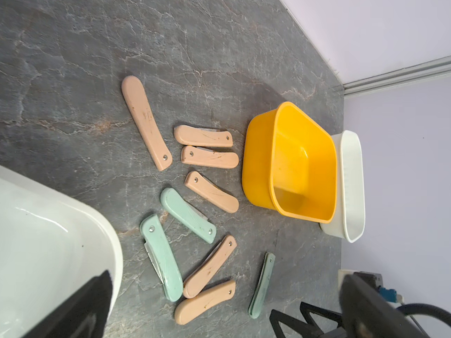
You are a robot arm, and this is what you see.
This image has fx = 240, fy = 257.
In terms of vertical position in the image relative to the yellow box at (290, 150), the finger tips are further down.
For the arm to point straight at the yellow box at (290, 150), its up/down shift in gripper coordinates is 120 millimeters down.
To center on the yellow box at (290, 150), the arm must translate right.
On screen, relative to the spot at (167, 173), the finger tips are lower.
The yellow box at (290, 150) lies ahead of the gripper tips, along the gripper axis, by 378 millimeters.
